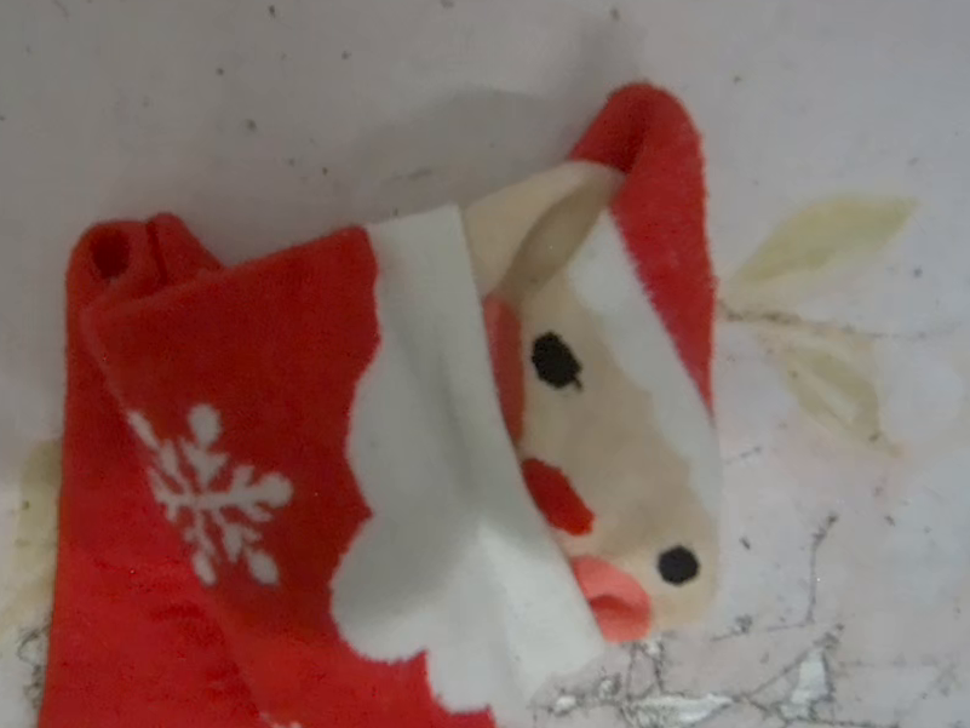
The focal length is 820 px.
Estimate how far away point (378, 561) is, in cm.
11.1
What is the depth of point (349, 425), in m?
0.106
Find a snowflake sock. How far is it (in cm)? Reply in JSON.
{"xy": [389, 443], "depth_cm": 10.9}
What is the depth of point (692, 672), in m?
0.148
